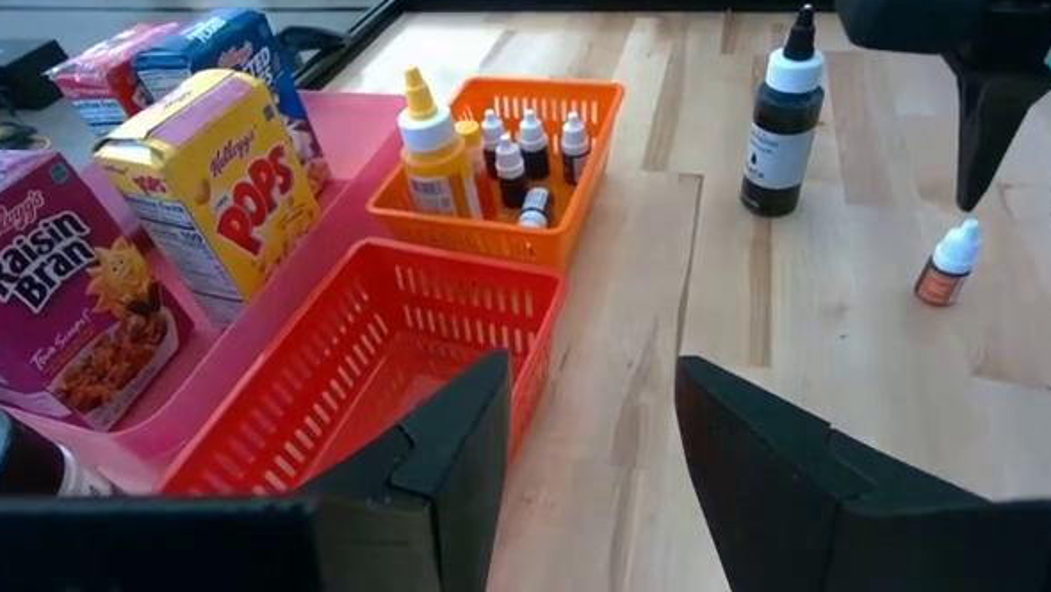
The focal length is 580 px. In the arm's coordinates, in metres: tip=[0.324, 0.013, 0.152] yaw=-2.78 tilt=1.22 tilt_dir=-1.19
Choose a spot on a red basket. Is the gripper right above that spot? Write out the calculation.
Red basket: at (376, 370)
Where the gripper would land: below the picture
Offset right in the picture: about -0.106 m
Offset up in the picture: about 0.128 m
Picture right, in the arm's axes = (cos(yaw), sin(yaw)) = (cos(-2.78), sin(-2.78)) = (-0.935, -0.354)
Picture up, in the arm's axes = (-sin(yaw), cos(yaw)) = (0.354, -0.935)
Move = offset right * picture right + offset up * picture up = -0.106 * (-0.935, -0.354) + 0.128 * (0.354, -0.935) = (0.144, -0.082) m
Target = tip + move = (0.324, 0.013) + (0.144, -0.082) = (0.468, -0.069) m
Length of the move = sqrt(0.144^2 + (-0.082)^2) = 0.166 m
Lined up (within 0.02 m)? 0.166 >= 0.02, so no
